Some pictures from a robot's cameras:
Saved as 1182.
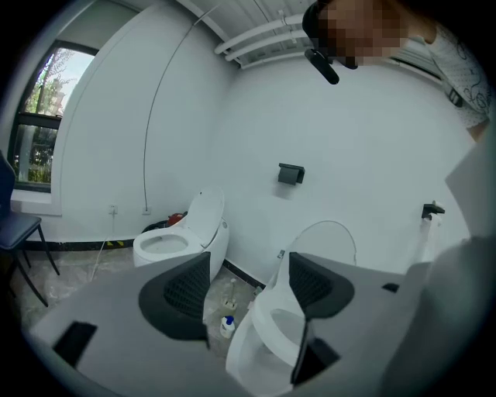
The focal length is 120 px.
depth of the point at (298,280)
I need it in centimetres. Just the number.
8
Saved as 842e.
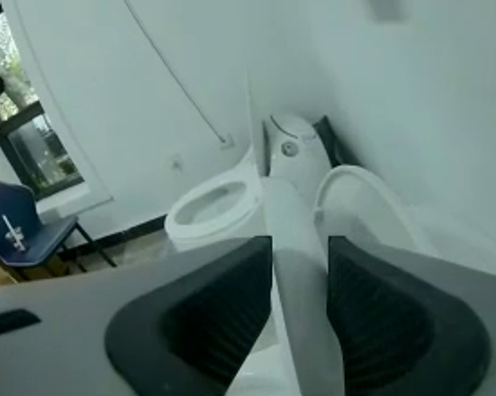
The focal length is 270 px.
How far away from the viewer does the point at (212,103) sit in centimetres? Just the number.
145
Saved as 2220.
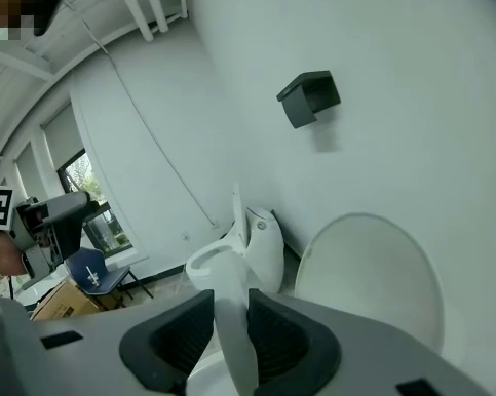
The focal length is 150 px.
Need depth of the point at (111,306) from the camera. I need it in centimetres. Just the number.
99
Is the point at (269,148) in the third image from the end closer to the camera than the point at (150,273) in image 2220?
yes
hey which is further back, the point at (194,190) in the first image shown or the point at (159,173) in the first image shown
point at (194,190) in the first image shown
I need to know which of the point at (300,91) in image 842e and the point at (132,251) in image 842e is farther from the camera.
point at (132,251) in image 842e
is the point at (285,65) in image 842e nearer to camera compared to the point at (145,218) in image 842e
yes
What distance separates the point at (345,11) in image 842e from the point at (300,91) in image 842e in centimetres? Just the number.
90
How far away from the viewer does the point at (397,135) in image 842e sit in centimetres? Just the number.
60
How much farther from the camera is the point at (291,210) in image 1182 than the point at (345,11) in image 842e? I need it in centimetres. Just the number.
30
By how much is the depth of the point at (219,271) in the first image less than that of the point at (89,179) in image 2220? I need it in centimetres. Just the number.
41
